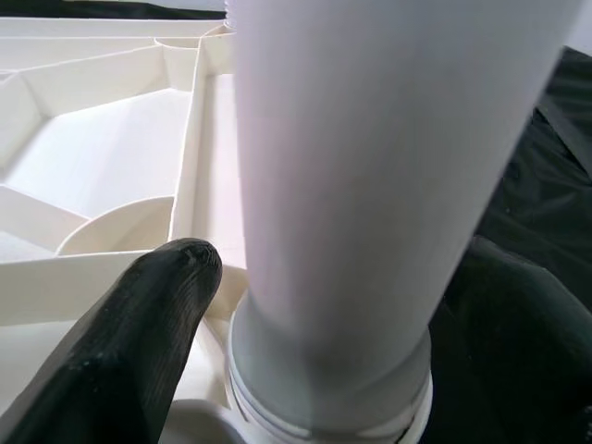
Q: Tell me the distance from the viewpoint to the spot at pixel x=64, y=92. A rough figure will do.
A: That's 0.30 meters.
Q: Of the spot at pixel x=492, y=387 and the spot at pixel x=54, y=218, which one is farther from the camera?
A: The spot at pixel x=54, y=218 is the more distant one.
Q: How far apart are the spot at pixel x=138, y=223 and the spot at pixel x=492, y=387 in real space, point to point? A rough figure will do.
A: Roughly 0.16 meters in a straight line.
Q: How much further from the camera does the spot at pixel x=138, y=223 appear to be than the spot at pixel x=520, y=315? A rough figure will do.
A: by 0.12 meters
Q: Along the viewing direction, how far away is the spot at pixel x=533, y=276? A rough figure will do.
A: Close to 0.07 meters.
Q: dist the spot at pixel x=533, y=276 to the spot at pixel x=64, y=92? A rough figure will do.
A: Close to 0.34 meters.
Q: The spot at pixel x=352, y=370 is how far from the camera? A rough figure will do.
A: The spot at pixel x=352, y=370 sits about 0.06 meters away.
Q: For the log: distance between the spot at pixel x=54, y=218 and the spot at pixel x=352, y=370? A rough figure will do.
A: They're about 0.18 meters apart.
